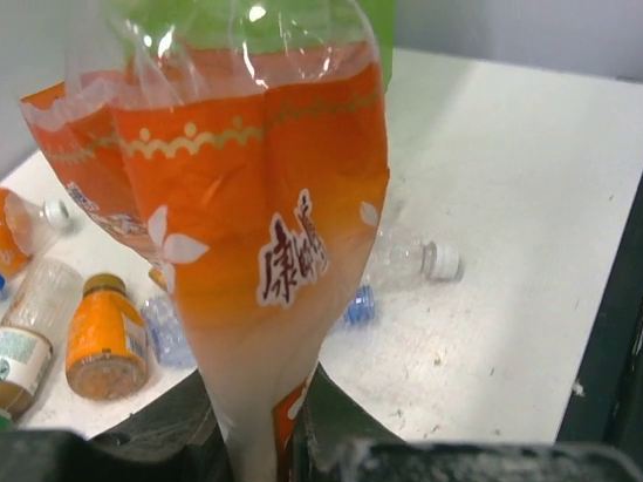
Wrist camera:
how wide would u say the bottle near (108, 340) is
6.2 cm
